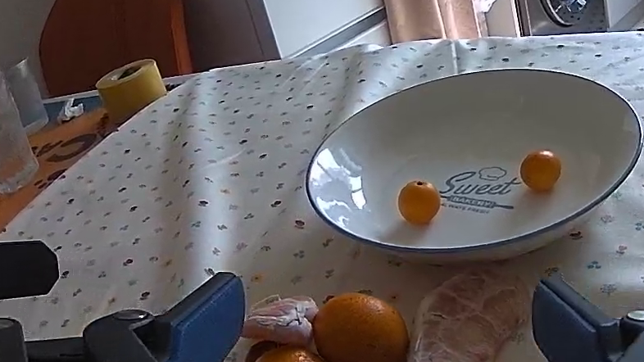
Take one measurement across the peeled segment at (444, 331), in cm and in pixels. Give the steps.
Physical size ~ 3.9 cm
Edge pixels: (416, 318), (495, 355)
Apparent size = sqrt((495 - 416)**2 + (355 - 318)**2) = 87 px
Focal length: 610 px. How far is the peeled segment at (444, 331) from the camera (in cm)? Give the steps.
Distance from the camera = focal length * physical size / apparent size = 610 * 3.9 / 87 = 27.3 cm
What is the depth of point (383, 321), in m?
0.254
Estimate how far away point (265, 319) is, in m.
0.254
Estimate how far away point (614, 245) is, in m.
0.305
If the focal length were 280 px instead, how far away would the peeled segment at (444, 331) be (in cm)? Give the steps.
Distance from the camera = focal length * physical size / apparent size = 280 * 3.9 / 87 = 12.6 cm
